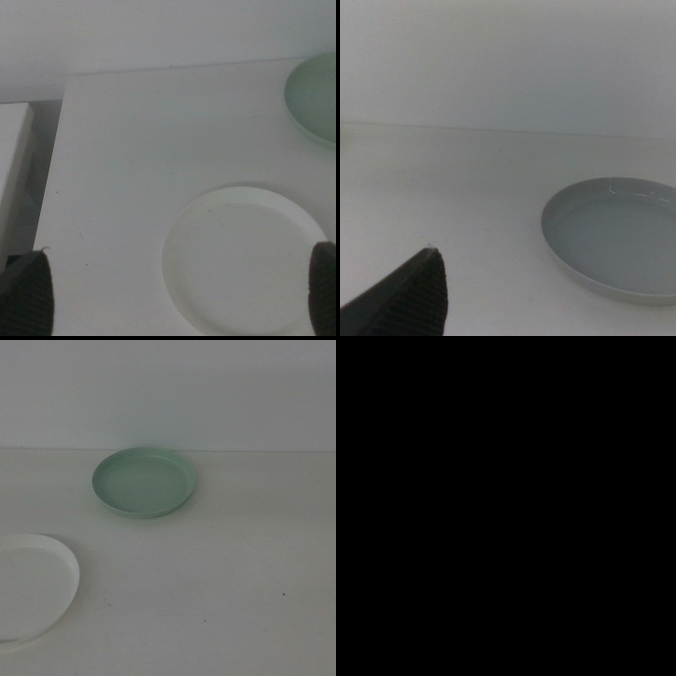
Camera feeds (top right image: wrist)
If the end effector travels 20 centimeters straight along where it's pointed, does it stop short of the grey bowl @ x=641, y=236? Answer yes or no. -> Yes.
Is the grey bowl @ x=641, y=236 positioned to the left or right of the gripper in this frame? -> right
